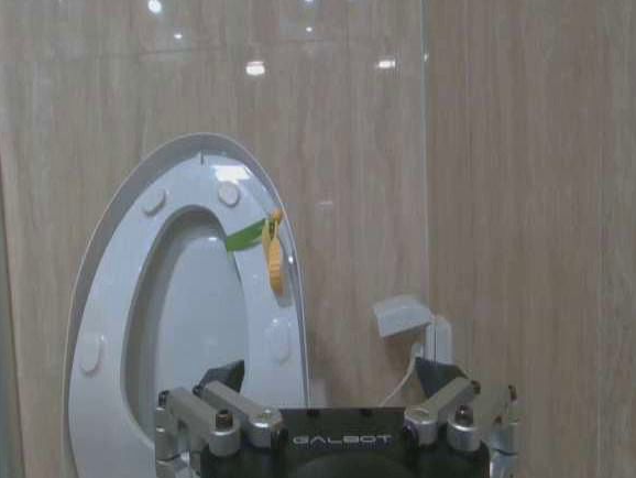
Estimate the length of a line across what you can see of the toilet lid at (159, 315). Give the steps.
Physical span ≈ 38.2 cm
Endpoints: (68, 321), (302, 306)
Span in pixels = √((302 − 68)² + (321 − 306)²) = 234 px
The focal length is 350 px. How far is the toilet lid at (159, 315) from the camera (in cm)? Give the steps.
Depth = focal length × physical span / span in pixels = 350 × 38.2 / 234 = 57.1 cm
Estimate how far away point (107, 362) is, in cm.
54.6
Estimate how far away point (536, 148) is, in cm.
48.5
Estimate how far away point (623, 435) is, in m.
0.36
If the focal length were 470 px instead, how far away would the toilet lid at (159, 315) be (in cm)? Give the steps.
Depth = focal length × physical span / span in pixels = 470 × 38.2 / 234 = 76.7 cm
